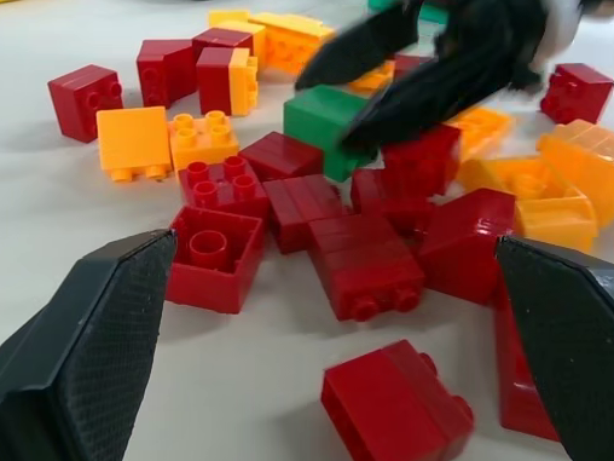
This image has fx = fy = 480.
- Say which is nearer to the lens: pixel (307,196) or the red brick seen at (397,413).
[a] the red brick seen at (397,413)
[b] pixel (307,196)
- a
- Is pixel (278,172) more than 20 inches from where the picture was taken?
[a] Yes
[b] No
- b
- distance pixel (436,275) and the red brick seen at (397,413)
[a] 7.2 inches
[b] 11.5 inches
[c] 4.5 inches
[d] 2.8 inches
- d
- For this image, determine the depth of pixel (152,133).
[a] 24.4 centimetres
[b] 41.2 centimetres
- a
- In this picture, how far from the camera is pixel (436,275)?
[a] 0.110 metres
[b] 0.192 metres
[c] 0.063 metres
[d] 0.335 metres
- b
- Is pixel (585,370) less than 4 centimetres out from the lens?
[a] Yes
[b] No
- b
